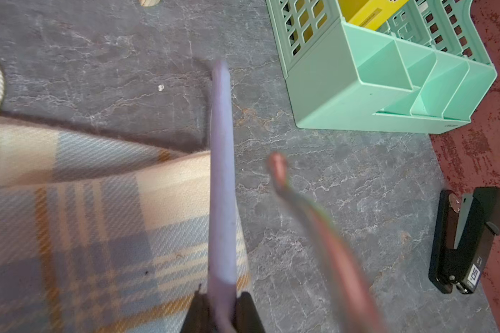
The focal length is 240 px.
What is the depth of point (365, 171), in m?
0.322
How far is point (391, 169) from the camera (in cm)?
34.4
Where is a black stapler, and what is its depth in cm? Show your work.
Pixel: (470, 217)
Edges: (460, 292), (475, 189)
Size in pixels = √((475 − 460)² + (292 − 189)²) = 104 px
Actual size ≈ 13.9 cm
Depth = focal length × actual size / size in pixels = 240 × 13.9 / 104 = 32.1 cm
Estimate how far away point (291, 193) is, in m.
0.264
